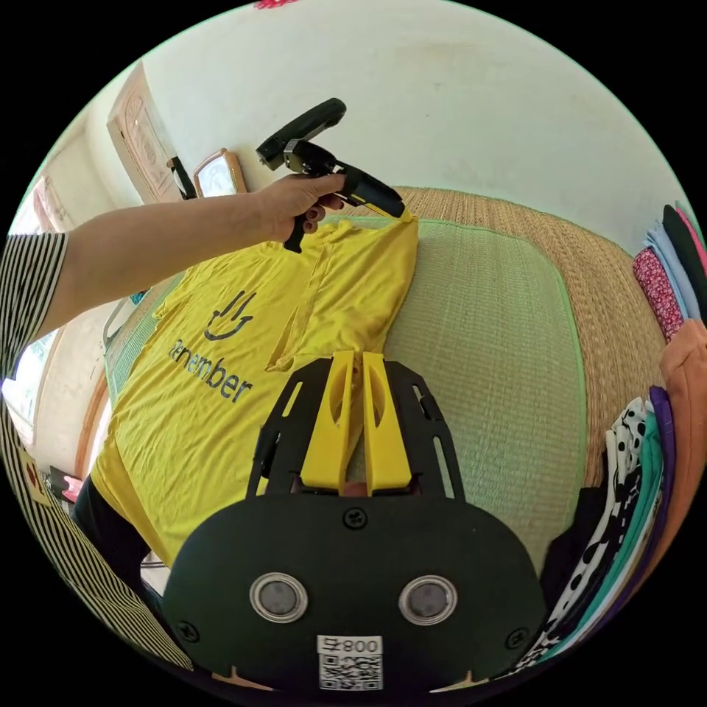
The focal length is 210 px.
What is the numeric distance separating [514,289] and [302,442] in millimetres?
349

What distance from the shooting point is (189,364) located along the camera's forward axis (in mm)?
318

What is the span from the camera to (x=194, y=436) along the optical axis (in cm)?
23.5

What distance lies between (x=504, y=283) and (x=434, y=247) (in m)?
0.141

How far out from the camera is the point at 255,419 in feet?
0.763

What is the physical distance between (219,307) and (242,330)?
132 mm

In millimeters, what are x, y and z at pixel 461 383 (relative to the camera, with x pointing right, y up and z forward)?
(115, -28, 207)

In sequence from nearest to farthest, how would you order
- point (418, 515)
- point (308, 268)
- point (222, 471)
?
point (418, 515)
point (222, 471)
point (308, 268)

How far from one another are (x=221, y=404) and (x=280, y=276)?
26.5 cm

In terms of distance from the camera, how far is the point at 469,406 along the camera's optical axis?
192mm

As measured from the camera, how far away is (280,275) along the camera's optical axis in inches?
15.10

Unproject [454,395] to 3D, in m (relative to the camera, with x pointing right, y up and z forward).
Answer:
(0.104, -0.039, 0.202)

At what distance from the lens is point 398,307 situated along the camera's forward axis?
0.270 metres

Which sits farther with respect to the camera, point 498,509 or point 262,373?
point 262,373

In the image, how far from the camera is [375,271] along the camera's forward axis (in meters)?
0.304

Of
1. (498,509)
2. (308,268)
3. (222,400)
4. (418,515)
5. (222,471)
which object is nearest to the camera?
(418,515)

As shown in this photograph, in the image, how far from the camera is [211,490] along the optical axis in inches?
7.46

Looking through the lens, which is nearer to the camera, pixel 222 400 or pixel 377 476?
pixel 377 476

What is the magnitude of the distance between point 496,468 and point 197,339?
20.58 inches

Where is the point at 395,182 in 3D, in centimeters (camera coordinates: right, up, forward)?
(13.0, 57.7, 52.8)

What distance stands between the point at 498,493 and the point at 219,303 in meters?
0.566

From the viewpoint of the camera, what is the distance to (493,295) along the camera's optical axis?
10.05 inches

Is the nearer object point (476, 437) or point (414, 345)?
point (476, 437)
